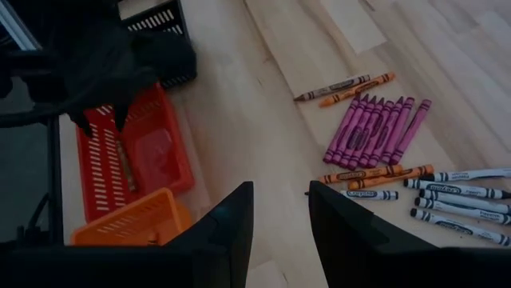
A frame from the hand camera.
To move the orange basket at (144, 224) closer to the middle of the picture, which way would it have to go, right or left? right
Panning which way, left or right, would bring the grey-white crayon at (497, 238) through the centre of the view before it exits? right
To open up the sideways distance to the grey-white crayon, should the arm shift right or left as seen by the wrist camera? left
